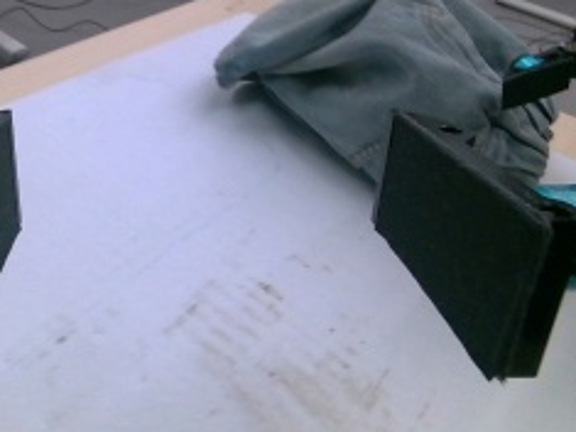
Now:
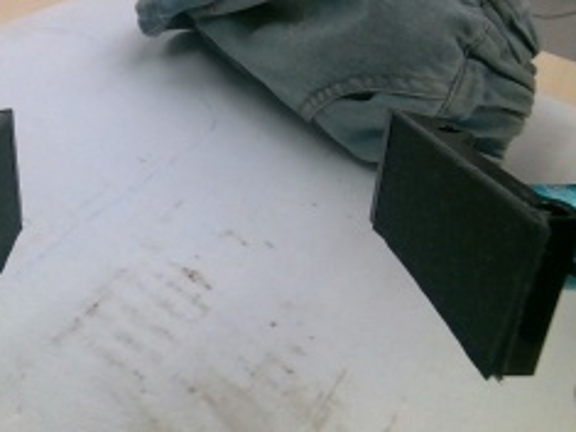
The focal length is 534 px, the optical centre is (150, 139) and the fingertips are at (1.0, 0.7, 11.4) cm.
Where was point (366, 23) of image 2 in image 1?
[410, 95]
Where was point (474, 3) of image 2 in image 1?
[499, 81]
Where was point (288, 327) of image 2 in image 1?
[343, 333]
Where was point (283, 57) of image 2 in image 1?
[338, 115]
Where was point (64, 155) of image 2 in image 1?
[157, 186]
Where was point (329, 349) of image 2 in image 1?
[376, 351]
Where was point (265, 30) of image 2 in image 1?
[323, 90]
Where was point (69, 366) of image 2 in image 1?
[178, 350]
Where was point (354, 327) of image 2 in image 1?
[396, 336]
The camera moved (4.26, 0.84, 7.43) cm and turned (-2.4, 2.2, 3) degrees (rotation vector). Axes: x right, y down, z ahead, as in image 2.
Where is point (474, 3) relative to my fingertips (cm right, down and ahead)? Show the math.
Same point in image 1: (499, 81)
Lens distortion: small
Corrected for the turn = (499, 81) rotated by (2.4, -2.2, -3) degrees = (468, 43)
Parallax in y = 43 − 3 = 40 px
Pixels from centre = 43 − 139 = -96 px
Depth = (focal length × move down − pixels from centre × move ahead) ÷ parallax = (534 × 0.84 − (-96) × 7.43) ÷ 40 = (448.56 − (-713.28)) ÷ 40 = 1161.84 ÷ 40 = 29.0 cm
Right of the camera ≈ 17.8 cm
Down from the camera ≈ -7.5 cm
Offset = (right, down, depth) − fingertips = (17.8, -7.5, 29.0) − (1.0, 0.7, 11.4) = (16.8, -8.2, 17.6) cm
Between the fingers? no
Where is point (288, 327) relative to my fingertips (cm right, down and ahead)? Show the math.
Same point in image 1: (343, 333)
Lens distortion: small
Corrected for the turn = (343, 333) rotated by (2.4, -2.2, -3) degrees = (327, 296)
Parallax in x = 327 − 288 = 39 px
Pixels from centre = 327 − 150 = 177 px
Depth = (focal length × move right − pixels from centre × move ahead) ÷ parallax = (534 × 4.26 − 177 × 7.43) ÷ 39 = (2274.84 − 1315.11) ÷ 39 = 959.73 ÷ 39 = 24.6 cm
Right of the camera = (x − centre x) × depth ÷ focal length = (288 − 150) × 24.6 ÷ 534 = 6.4 cm
Down from the camera = (y − centre y) × depth ÷ focal length = (327 − 139) × 24.6 ÷ 534 = 8.7 cm
Offset = (right, down, depth) − fingertips = (6.4, 8.7, 24.6) − (1.0, 0.7, 11.4) = (5.4, 8.0, 13.2) cm
Between the fingers? no
